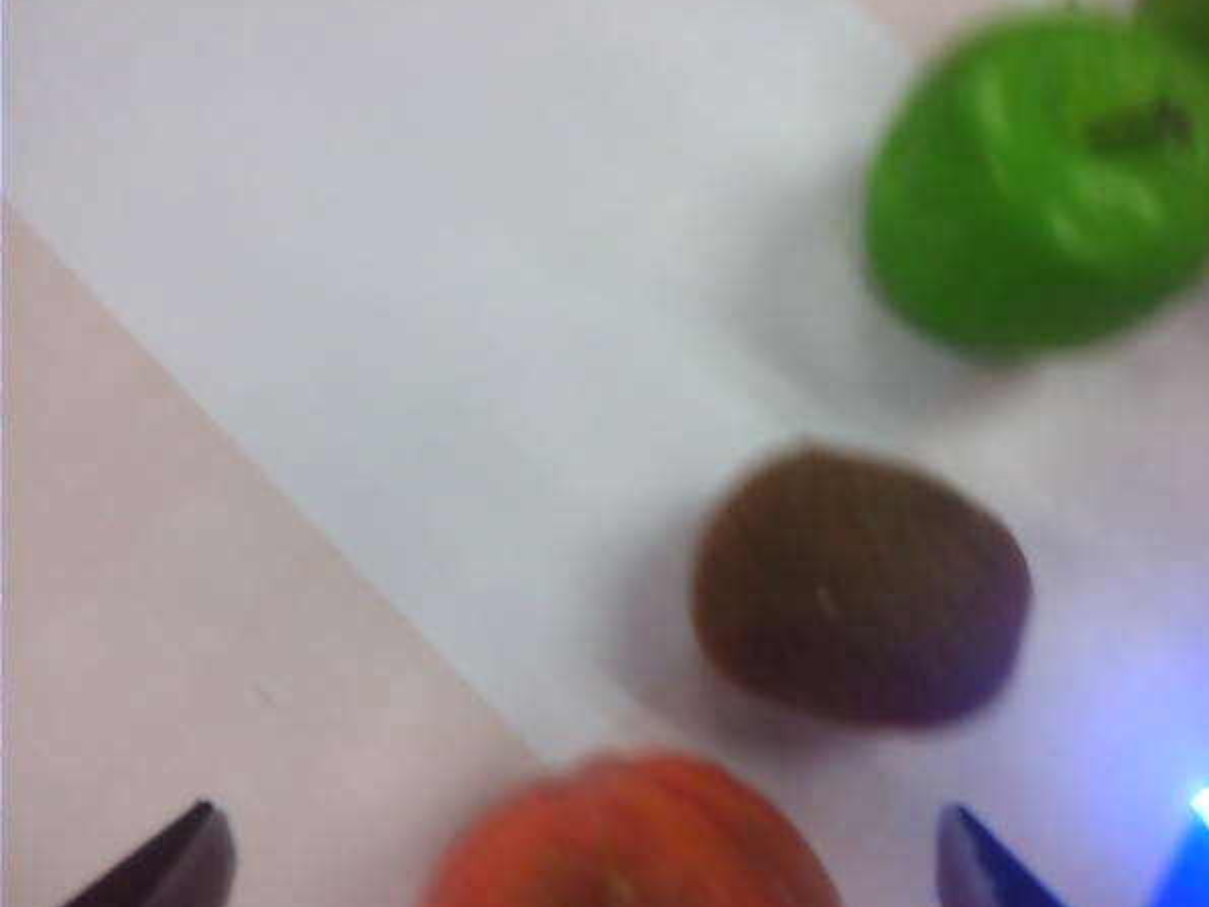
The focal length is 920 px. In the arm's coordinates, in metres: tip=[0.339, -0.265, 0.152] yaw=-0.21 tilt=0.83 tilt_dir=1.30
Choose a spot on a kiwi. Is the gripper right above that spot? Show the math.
Kiwi: at (860, 594)
Where the gripper would land: (584, 794)
Error right in the picture ≈ 0.052 m
Error up in the picture ≈ 0.037 m
Picture right, in the arm's axes = (cos(yaw), sin(yaw)) = (cos(-0.21), sin(-0.21)) = (0.978, -0.208)
Picture up, in the arm's axes = (-sin(yaw), cos(yaw)) = (0.208, 0.978)
Move = error right × picture right + error up × picture up = 0.052 × (0.978, -0.208) + 0.037 × (0.208, 0.978) = (0.059, 0.025) m
Goal = tip + move = (0.339, -0.265) + (0.059, 0.025) = (0.398, -0.240) m
Distance to move = √(0.059² + 0.025²) = 0.064 m
Lined up (within 0.02 m)? 0.064 ≥ 0.02, so no
